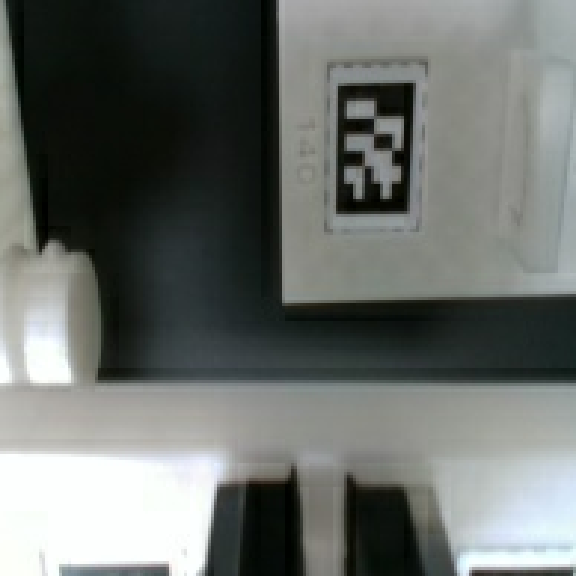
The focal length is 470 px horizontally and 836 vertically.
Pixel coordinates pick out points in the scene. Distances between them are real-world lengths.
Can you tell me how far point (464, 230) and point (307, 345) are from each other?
51 millimetres

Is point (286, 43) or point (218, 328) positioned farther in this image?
point (218, 328)

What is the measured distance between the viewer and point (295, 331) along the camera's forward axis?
0.149m

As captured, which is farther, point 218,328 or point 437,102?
point 218,328

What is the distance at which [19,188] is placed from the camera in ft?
0.435

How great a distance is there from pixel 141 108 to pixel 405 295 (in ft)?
0.266

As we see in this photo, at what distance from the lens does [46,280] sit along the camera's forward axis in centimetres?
10.9

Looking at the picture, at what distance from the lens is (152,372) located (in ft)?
0.498

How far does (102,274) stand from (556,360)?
5.69 inches

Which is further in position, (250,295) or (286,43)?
(250,295)

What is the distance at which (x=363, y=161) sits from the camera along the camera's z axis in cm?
12.4

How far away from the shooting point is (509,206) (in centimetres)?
12.0

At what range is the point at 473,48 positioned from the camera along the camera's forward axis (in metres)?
0.118

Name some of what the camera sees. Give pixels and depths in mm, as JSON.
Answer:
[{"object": "white tagged panel", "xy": [375, 149], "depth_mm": 124}]

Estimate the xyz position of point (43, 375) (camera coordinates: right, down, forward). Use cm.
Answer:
(-5.6, 1.1, 10.8)

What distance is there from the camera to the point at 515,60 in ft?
0.377

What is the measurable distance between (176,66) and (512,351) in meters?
0.115

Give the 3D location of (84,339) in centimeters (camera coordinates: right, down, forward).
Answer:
(-5.0, 0.7, 11.5)
